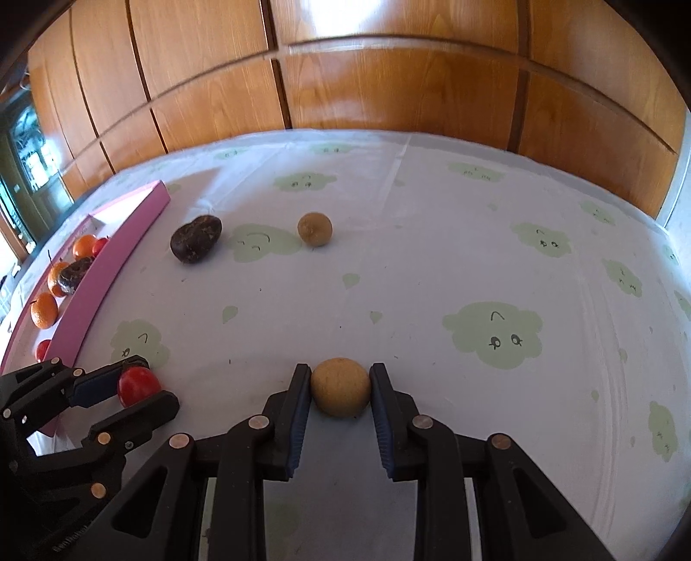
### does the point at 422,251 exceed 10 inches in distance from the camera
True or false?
false

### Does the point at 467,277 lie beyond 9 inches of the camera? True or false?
false

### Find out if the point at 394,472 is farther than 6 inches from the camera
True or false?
false

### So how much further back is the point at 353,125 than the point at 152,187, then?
5.0 inches

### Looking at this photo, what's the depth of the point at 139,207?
8.2 inches

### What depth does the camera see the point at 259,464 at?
2.5 inches

